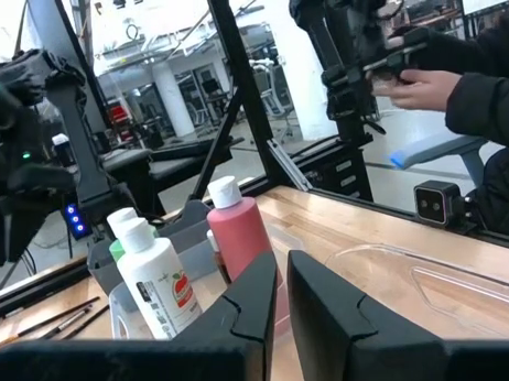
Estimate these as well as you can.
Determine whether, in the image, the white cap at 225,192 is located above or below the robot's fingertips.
Above.

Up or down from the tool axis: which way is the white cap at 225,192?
Down.

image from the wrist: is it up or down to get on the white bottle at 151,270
Down.

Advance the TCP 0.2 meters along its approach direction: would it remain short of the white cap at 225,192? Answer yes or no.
Yes.

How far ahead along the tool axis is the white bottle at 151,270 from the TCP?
0.174 meters.

